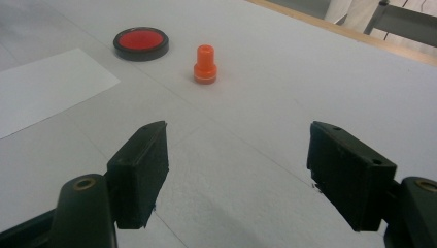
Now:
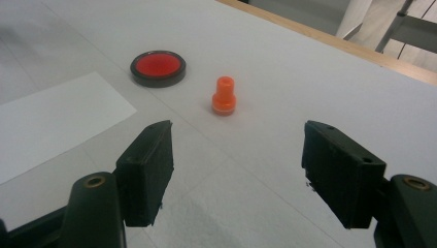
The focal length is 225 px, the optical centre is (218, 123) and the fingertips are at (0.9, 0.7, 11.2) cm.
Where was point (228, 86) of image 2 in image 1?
[208, 53]
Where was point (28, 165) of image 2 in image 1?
[11, 132]
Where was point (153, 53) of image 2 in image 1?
[135, 29]
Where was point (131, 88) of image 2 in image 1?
[114, 61]
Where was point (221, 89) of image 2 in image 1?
[201, 57]
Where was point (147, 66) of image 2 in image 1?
[130, 41]
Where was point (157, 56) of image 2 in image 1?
[139, 32]
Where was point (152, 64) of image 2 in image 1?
[134, 39]
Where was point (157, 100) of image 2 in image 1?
[140, 72]
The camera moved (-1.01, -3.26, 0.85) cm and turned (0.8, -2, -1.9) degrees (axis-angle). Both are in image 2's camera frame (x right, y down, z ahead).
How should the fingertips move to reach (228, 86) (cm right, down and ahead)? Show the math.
Match in image 1: (208, 53)
Lens distortion: small
With the camera's turn undone = (208, 53) rotated by (-0.8, 2, 1.9) degrees = (218, 56)
Shift in y = 56 - 86 = -30 px
Pixels from centre = 56 - 123 = -67 px
Depth = (focal length * move down - pixels from centre * move ahead) / shift = (225 * (-3.26) - (-67) * 0.85) / (-30) = (-733.5 - (-56.95)) / (-30) = -676.55 / (-30) = 22.6 cm
Right of the camera = (x - centre x) * depth / focal length = (228 - 218) * 22.6 / 225 = 1.0 cm
Down from the camera = (y - centre y) * depth / focal length = (86 - 123) * 22.6 / 225 = -3.7 cm
Offset = (right, down, depth) - fingertips = (1.0, -3.7, 22.6) - (0.9, 0.7, 11.2) = (0.1, -4.4, 11.4) cm
Would the fingertips close on that exact spot? no
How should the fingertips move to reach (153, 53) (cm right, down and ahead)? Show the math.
Match in image 1: (135, 29)
Lens distortion: small
With the camera's turn undone = (135, 29) rotated by (-0.8, 2, 1.9) degrees = (147, 31)
Shift in y = 31 - 53 = -22 px
Pixels from centre = 31 - 123 = -92 px
Depth = (focal length * move down - pixels from centre * move ahead) / shift = (225 * (-3.26) - (-92) * 0.85) / (-22) = (-733.5 - (-78.2)) / (-22) = -655.3 / (-22) = 29.8 cm
Right of the camera ~ -8.7 cm
Down from the camera ~ -9.4 cm
Offset = (right, down, depth) - fingertips = (-8.7, -9.4, 29.8) - (0.9, 0.7, 11.2) = (-9.6, -10.1, 18.6) cm
Would the fingertips close on that exact spot? no
